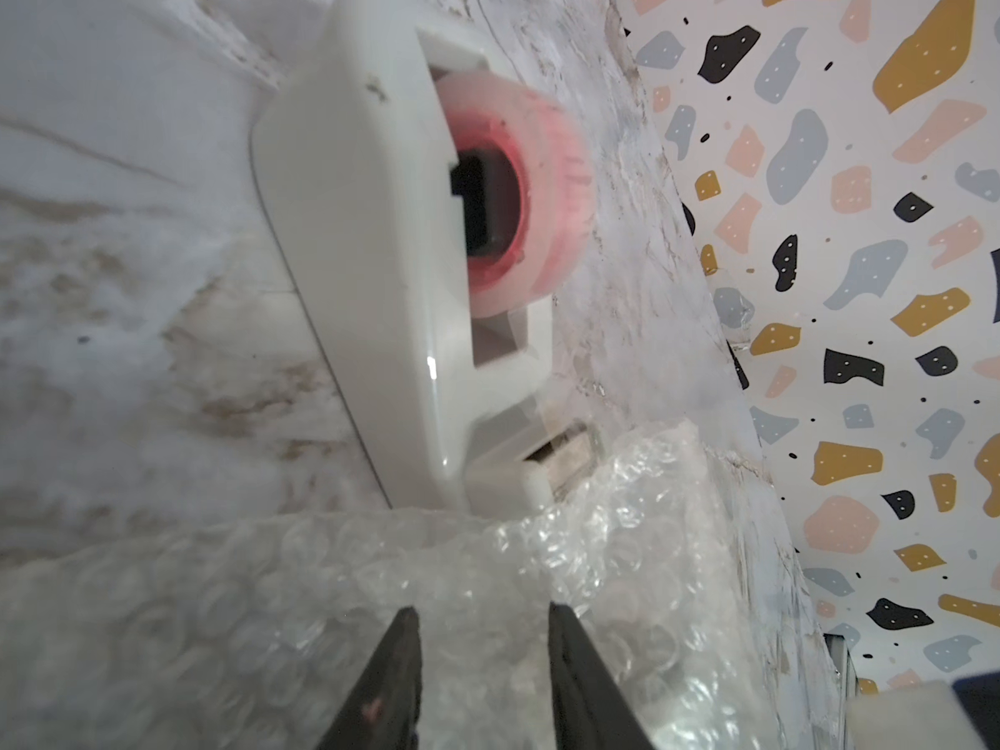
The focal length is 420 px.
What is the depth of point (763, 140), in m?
0.341
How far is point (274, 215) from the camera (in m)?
0.099
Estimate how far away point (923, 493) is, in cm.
35.4
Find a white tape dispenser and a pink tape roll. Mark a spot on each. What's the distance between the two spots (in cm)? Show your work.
White tape dispenser: at (390, 291), depth ~ 8.4 cm
Pink tape roll: at (546, 194), depth ~ 8.3 cm
Gap in the image plane ~ 3.6 cm
Depth gap = 8.4 - 8.3 = 0.1 cm
Distance = sqrt(gap in the image plane**2 + depth gap**2) = sqrt(3.6**2 + 0.1**2) = 3.6 cm
